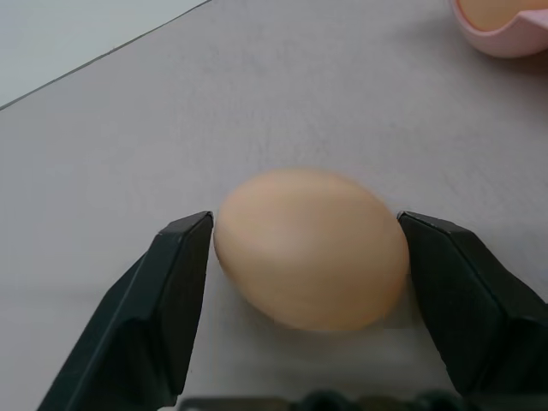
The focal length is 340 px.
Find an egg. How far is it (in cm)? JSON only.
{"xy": [311, 247], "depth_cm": 7.7}
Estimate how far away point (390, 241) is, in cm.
8.1
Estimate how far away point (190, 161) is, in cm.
13.5
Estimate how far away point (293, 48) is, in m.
0.153
